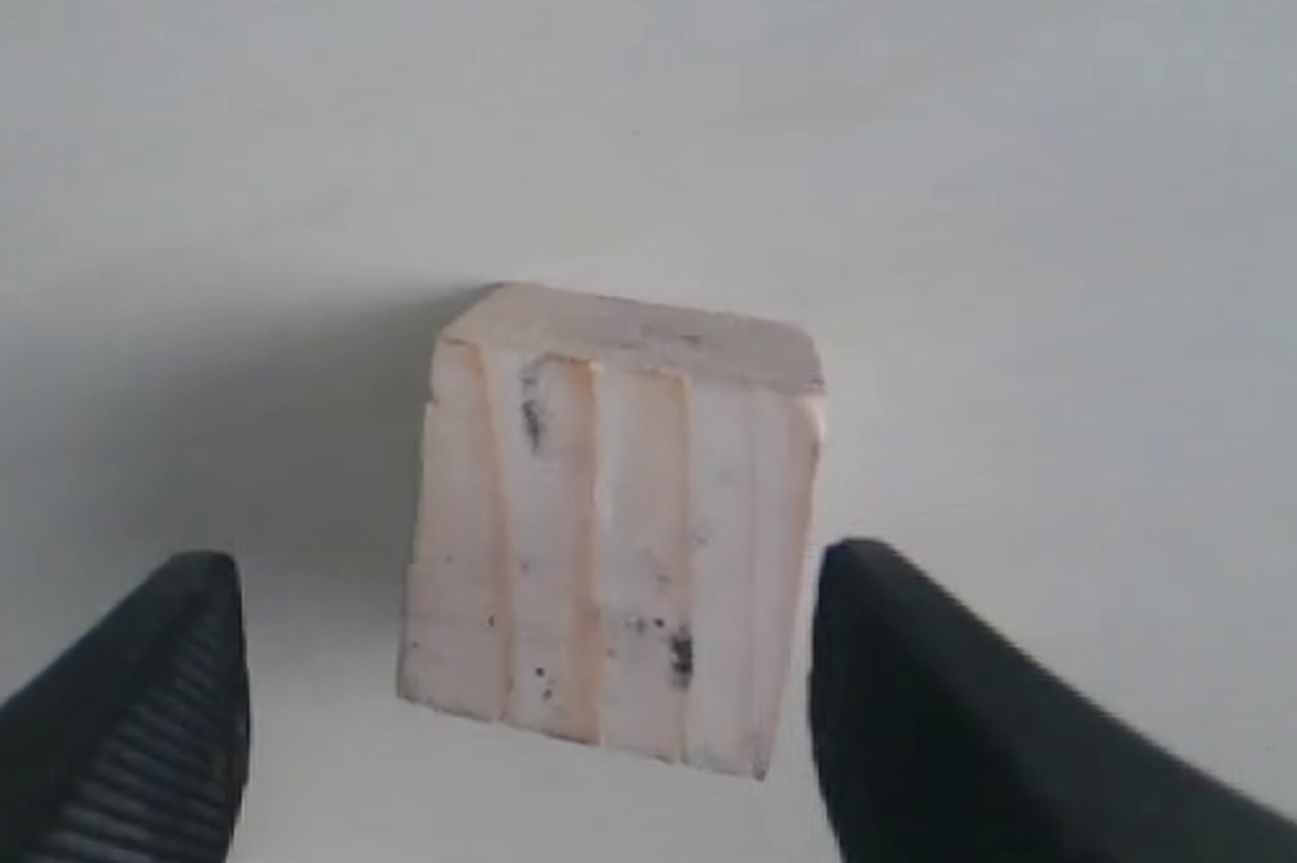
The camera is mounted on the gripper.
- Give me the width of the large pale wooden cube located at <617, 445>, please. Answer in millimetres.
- It measures about 48 millimetres.
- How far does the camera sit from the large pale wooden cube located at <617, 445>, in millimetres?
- Its depth is about 159 millimetres.
